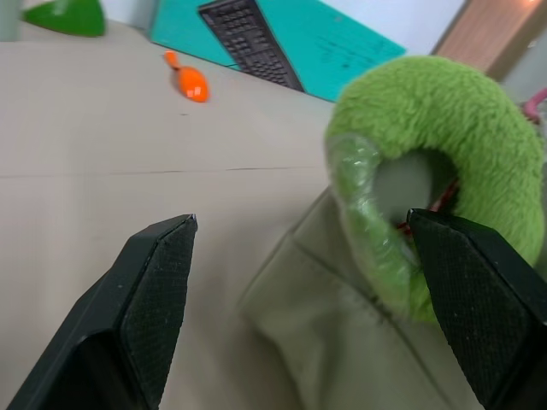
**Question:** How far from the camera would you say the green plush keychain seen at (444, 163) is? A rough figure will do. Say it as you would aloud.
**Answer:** Four inches.

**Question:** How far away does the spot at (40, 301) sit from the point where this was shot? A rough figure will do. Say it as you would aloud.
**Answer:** Six inches.

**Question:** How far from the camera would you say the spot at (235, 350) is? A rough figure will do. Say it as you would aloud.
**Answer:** Six inches.

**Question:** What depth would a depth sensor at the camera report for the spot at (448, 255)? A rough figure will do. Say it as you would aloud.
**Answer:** Three inches.

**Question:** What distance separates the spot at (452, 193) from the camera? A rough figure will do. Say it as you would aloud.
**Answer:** Four inches.

